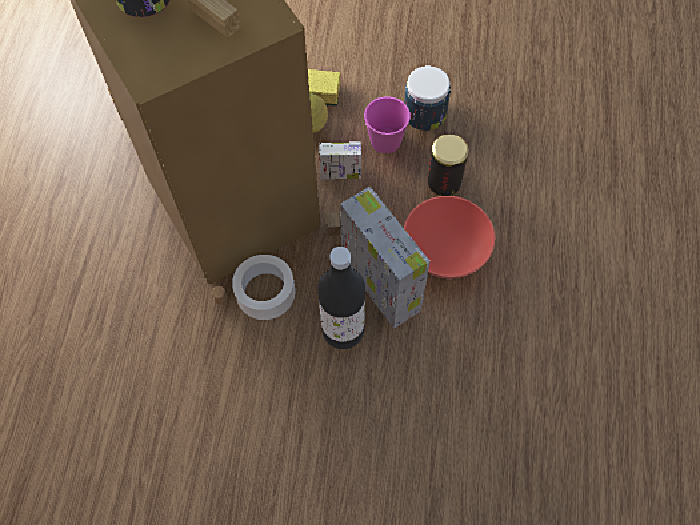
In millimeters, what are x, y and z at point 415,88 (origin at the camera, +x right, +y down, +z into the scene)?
(126, -336, 1559)

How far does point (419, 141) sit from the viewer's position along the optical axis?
5.349ft

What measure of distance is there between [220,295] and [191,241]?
0.147m

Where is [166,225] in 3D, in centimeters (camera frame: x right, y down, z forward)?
(-35.2, -7.0, 155.1)

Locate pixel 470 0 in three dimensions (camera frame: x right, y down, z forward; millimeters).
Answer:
(266, -582, 1791)

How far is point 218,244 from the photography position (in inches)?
54.81

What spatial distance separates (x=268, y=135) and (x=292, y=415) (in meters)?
0.487

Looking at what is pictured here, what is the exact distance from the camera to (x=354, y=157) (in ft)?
5.007

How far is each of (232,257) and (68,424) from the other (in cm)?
39.6

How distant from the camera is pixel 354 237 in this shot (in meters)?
1.364

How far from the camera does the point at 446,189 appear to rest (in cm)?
154.9

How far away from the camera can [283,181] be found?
4.395 ft

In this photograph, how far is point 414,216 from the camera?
1.505 metres

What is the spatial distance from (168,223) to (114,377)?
0.313 metres

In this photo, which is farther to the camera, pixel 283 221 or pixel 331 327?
pixel 283 221

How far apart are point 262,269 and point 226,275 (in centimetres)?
6.9

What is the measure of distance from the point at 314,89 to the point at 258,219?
37.7 cm

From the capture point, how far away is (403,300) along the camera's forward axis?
4.458 ft

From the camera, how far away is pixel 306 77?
114.2 centimetres
